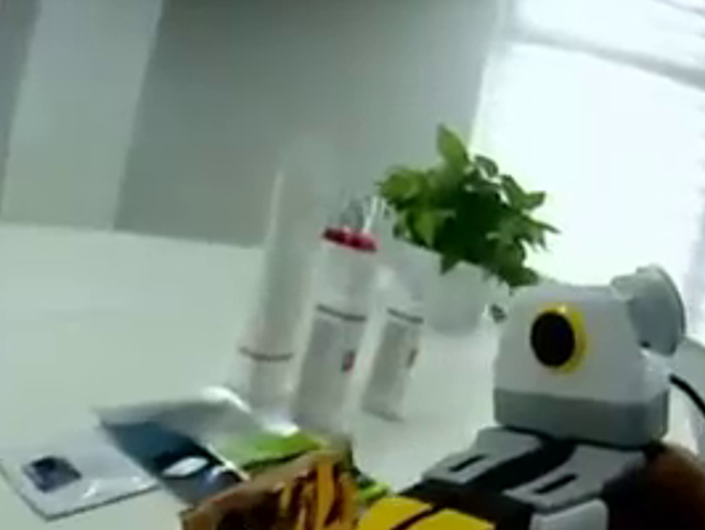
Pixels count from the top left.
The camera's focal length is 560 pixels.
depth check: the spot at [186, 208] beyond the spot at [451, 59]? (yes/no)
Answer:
yes
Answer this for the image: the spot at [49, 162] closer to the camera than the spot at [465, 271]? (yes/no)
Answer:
no
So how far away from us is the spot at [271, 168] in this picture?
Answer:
10.8 feet
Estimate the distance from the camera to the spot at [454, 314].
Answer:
3.6 feet
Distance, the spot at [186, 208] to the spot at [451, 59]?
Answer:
6.4 feet
